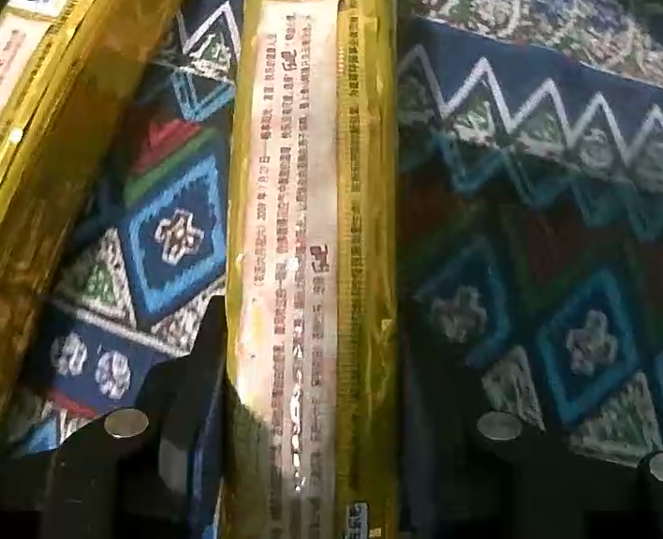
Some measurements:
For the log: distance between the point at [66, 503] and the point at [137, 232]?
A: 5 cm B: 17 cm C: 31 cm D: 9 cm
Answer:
D
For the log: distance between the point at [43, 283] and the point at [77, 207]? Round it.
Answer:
2 cm
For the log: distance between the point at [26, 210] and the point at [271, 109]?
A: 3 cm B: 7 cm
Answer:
B
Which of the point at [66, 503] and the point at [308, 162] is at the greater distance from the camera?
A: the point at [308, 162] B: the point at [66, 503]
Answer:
A
